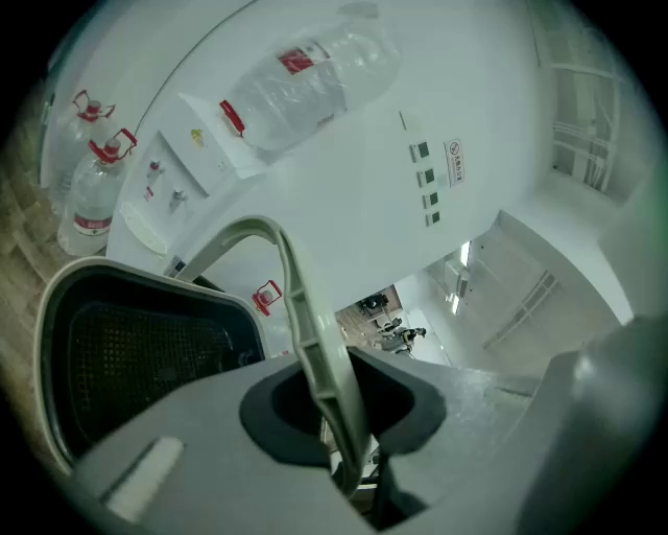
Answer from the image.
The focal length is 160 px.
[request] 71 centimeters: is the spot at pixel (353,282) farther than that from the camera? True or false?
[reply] true
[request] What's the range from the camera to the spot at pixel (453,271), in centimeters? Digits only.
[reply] 334.4
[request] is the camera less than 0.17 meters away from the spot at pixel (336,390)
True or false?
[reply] true
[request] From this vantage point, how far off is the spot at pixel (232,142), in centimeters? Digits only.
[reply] 27.9
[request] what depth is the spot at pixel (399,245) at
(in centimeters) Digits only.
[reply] 90.6
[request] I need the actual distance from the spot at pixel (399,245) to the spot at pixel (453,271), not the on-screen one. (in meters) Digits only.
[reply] 3.498
